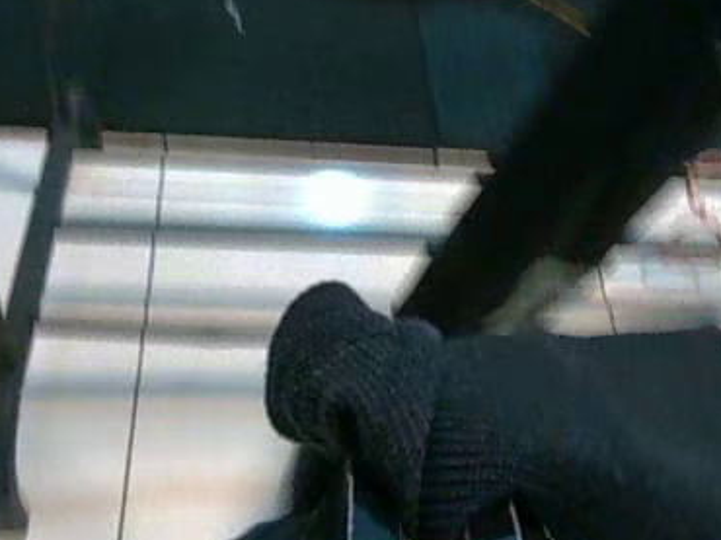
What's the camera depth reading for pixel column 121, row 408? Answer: 33.2 inches.
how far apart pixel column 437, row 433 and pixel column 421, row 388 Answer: 0.2 inches.
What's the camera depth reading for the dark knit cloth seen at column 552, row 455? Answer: 3.4 inches.
